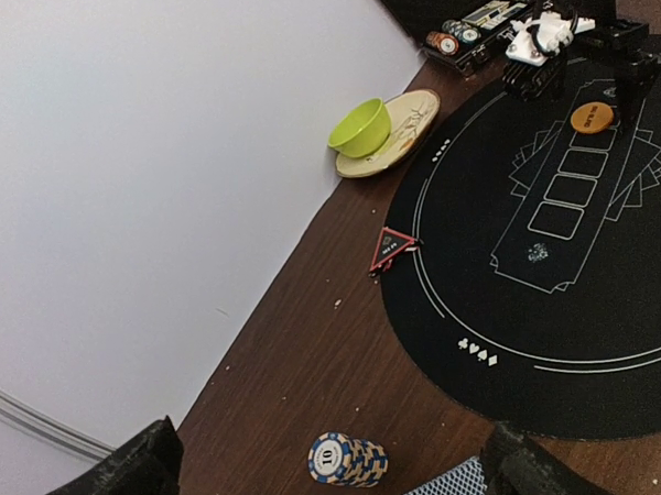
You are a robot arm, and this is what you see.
Is the orange disc less than 90 cm from the gripper's fingertips?
Yes
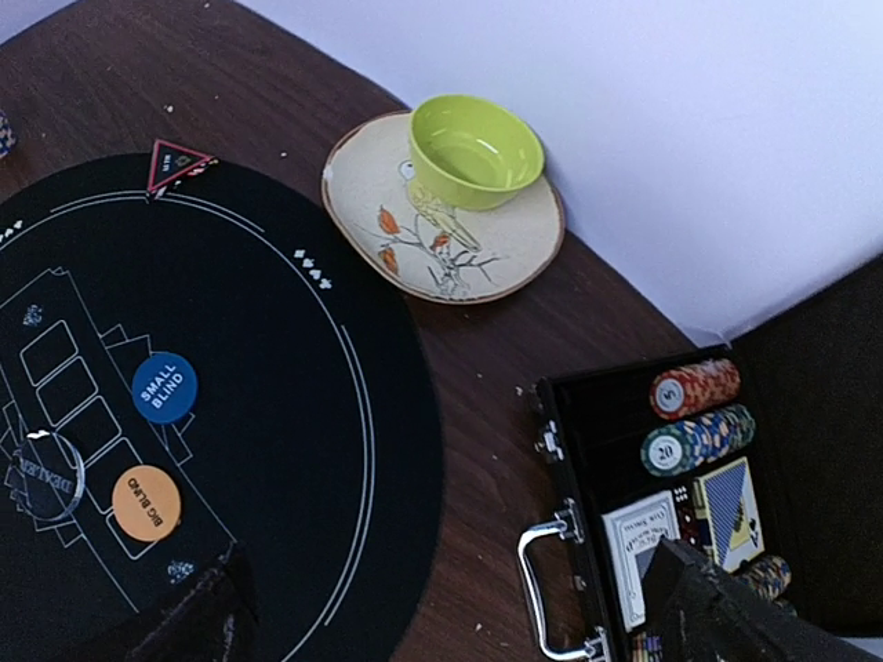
Is the red triangle marker less than 52 cm from the gripper's fingertips?
Yes
